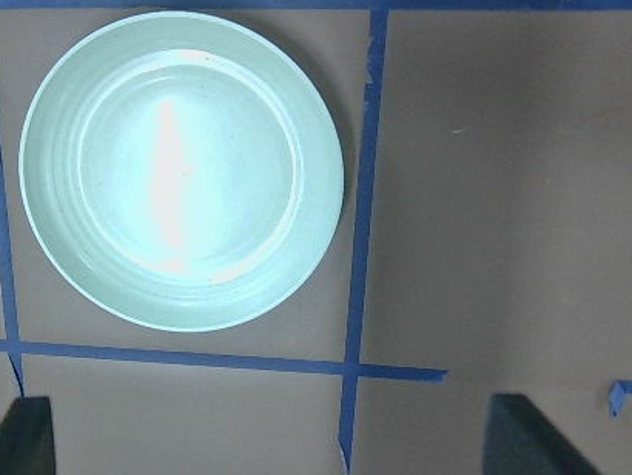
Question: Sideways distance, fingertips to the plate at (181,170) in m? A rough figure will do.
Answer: left: 0.04 meters

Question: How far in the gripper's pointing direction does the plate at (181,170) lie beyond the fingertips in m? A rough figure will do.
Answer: 0.30 meters

